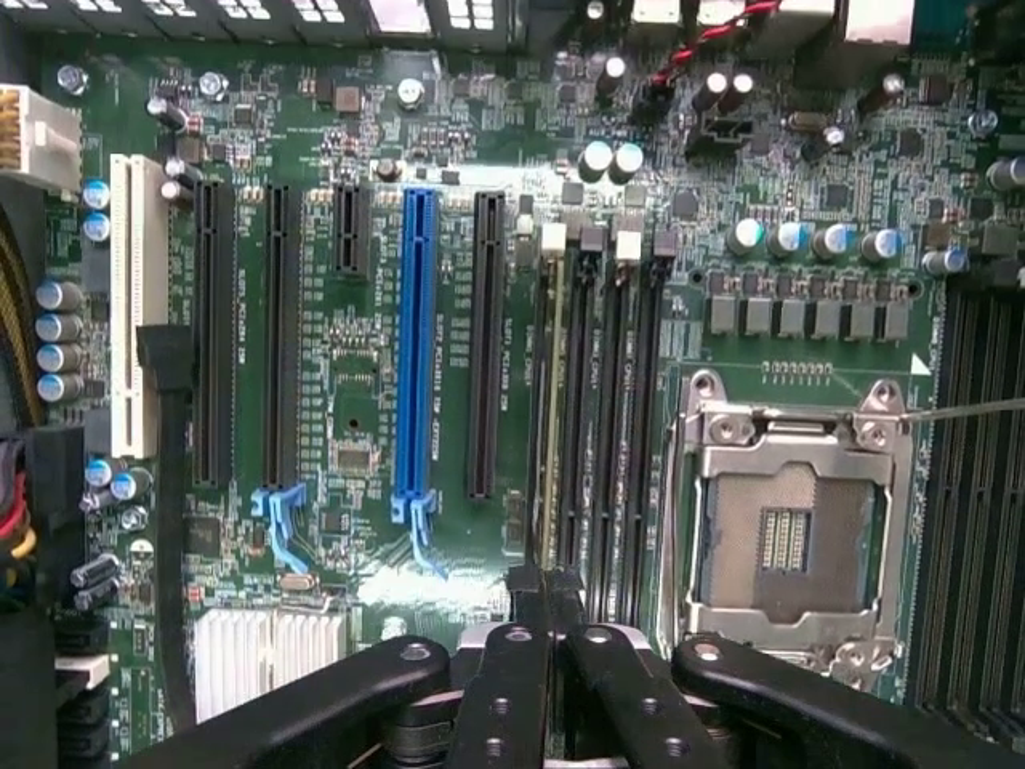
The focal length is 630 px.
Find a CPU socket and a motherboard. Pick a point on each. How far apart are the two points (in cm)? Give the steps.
CPU socket: at (803, 487), depth ~ 19.2 cm
Motherboard: at (510, 321), depth ~ 19.1 cm
Offset across the image ~ 10.3 cm
Depth offset = 19.2 - 19.1 = 0.1 cm
Distance = sqrt(offset across the image**2 + depth offset**2) = sqrt(10.3**2 + 0.1**2) = 10.3 cm
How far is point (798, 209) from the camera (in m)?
0.189
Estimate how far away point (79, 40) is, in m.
0.184
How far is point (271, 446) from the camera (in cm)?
18.8
